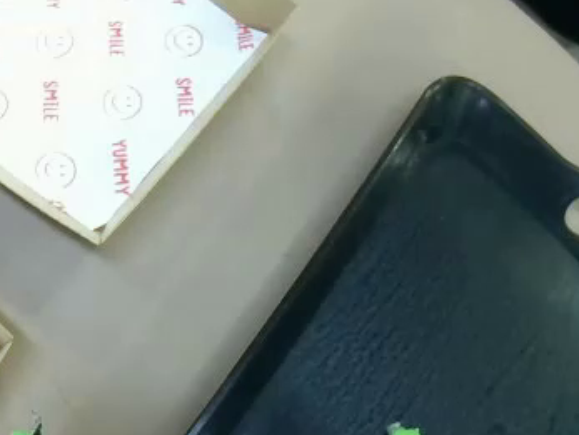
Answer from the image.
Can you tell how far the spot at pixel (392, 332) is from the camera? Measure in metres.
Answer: 0.266 m
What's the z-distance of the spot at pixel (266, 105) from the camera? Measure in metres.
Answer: 0.285 m
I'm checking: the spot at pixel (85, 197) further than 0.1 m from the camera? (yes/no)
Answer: yes
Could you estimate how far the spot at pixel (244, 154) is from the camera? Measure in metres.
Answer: 0.276 m
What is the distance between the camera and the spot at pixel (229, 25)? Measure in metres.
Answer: 0.285 m
